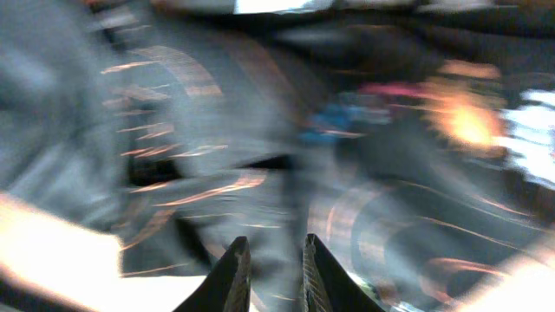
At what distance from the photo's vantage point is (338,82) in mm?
119

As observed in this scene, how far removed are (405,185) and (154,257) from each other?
134 millimetres

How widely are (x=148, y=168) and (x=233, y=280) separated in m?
0.092

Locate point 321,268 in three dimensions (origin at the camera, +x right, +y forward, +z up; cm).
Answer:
(1.2, 7.1, -2.9)

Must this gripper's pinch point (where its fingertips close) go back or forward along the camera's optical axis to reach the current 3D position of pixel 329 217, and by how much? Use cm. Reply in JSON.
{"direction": "forward", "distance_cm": 4.5}

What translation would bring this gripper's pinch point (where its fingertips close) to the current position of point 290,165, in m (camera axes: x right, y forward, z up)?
(0.007, 0.035, 0.030)

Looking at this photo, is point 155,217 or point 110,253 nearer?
point 155,217

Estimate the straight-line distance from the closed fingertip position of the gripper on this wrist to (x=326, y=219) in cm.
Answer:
5.2

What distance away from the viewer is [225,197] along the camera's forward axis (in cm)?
13.6

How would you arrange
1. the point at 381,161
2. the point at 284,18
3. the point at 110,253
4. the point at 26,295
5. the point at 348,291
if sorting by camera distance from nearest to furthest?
the point at 348,291 < the point at 284,18 < the point at 381,161 < the point at 110,253 < the point at 26,295

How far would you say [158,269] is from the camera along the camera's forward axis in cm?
15.3

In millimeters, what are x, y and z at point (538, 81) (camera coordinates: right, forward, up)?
(103, 109, 29)

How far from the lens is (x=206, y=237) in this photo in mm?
151

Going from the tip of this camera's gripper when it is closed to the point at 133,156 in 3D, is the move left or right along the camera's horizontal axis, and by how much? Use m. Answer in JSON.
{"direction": "left", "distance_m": 0.070}

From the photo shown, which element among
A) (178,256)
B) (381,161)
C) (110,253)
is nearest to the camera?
(381,161)

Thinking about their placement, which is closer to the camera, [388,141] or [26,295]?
[388,141]

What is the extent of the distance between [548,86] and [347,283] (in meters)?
0.116

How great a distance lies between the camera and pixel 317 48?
11.4 centimetres

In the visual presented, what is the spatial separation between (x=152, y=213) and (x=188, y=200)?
21 mm

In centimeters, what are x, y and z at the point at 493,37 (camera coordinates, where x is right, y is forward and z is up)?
(8.3, 10.5, 4.4)

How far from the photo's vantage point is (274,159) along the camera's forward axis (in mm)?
129

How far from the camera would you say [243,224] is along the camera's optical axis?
0.461 ft

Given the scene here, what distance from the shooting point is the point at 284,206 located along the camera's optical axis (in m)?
0.135

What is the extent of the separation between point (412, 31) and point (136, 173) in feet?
0.455

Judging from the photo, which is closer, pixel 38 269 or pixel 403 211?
pixel 403 211

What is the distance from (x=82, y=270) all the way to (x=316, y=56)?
235 mm

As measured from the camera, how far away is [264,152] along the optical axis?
128 mm
